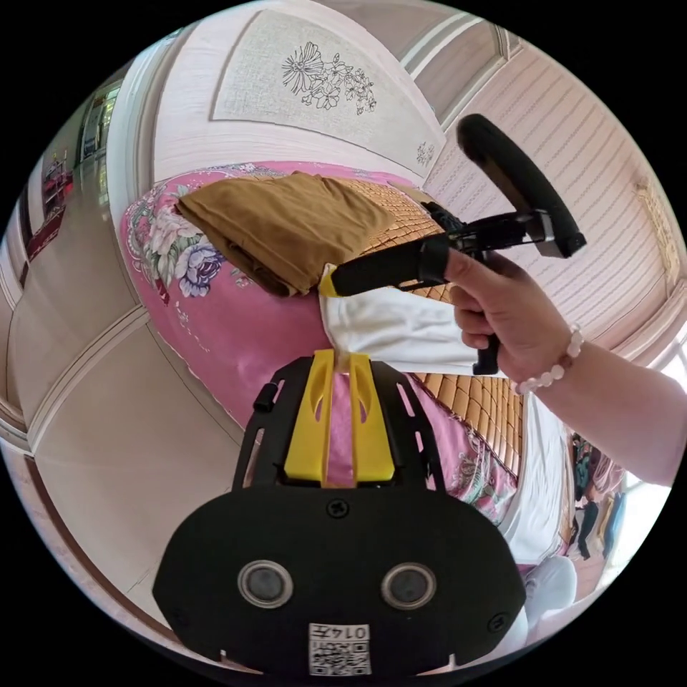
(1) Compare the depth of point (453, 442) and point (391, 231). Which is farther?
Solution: Point (391, 231)
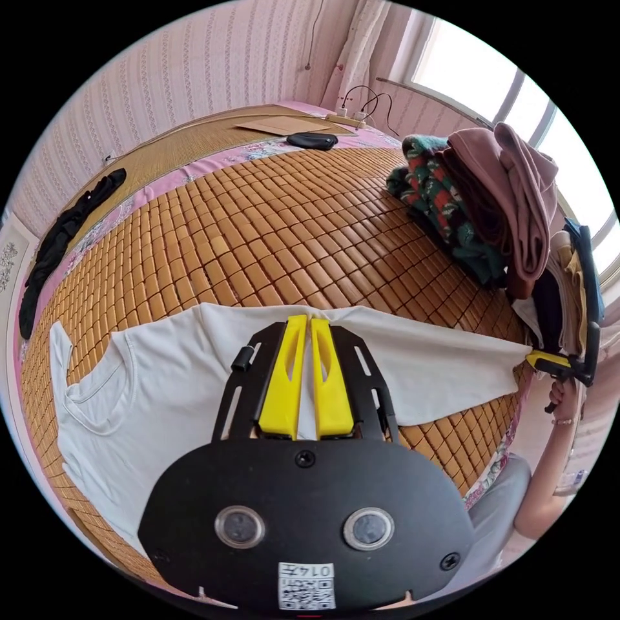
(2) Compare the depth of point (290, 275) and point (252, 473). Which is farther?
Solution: Point (290, 275)
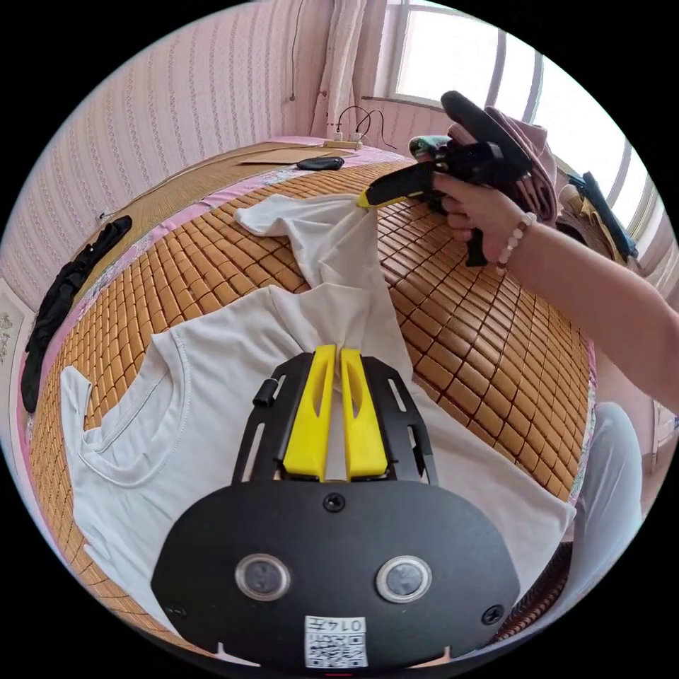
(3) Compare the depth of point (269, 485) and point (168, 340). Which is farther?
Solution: Point (168, 340)
